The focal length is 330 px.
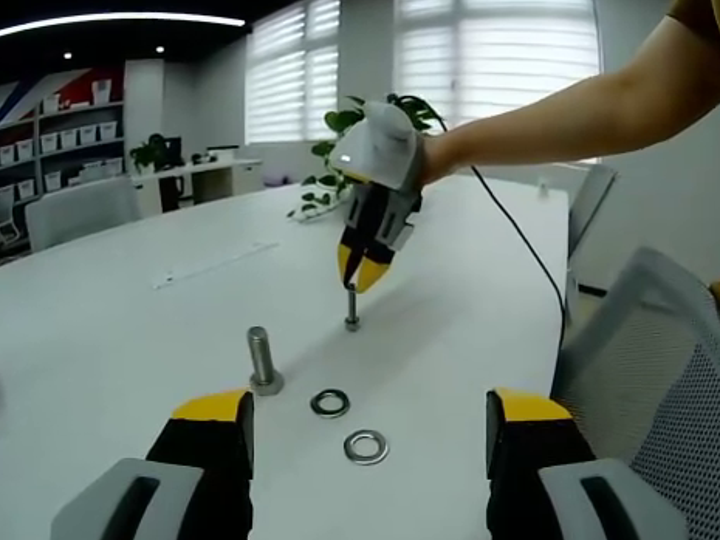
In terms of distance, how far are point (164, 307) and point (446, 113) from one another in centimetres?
258.0

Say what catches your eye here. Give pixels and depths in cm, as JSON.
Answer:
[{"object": "large bolt", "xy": [262, 358], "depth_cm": 28.2}, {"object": "small bolt", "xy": [352, 311], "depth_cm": 39.6}]

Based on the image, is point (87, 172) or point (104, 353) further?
point (87, 172)

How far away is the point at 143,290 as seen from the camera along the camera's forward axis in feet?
1.572

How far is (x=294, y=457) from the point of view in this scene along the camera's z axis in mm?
229

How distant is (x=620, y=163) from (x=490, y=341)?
7.035ft

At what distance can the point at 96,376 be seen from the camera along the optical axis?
0.900 feet

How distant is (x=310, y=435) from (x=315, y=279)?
1.040 feet

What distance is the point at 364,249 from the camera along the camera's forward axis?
38.0 centimetres

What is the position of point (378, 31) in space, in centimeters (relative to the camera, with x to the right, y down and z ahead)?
(17.2, -219.4, 243.6)

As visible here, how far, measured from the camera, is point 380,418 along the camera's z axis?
27.2 cm

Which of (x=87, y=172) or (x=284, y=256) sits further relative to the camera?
(x=87, y=172)

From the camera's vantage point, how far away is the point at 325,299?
1.573ft

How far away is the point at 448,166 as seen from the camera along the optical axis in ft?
1.058

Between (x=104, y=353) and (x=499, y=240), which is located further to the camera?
(x=499, y=240)

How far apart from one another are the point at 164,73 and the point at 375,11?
12.190ft

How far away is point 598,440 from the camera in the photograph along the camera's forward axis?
0.227 m

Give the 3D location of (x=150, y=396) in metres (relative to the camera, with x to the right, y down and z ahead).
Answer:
(-0.213, 0.133, 0.268)
